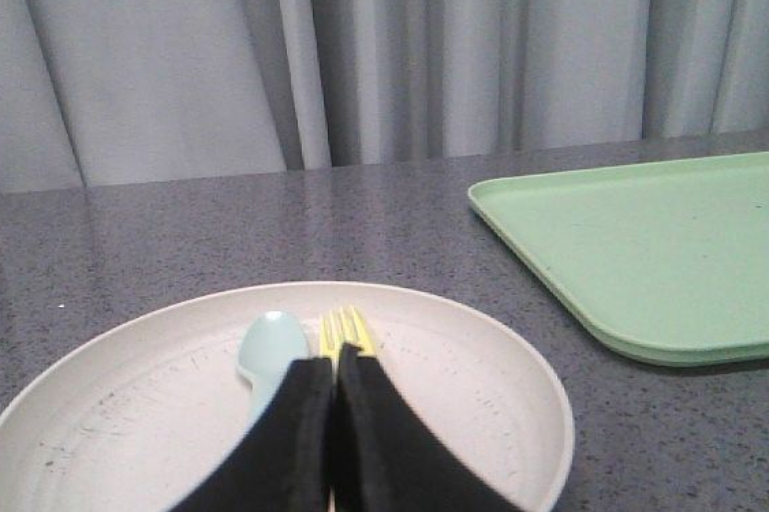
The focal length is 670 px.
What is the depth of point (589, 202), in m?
0.484
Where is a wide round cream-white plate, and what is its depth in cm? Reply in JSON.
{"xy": [496, 373], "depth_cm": 27.0}
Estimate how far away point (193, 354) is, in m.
0.312
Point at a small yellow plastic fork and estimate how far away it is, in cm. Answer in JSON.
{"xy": [346, 329], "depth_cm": 31.4}
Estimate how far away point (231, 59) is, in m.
0.600
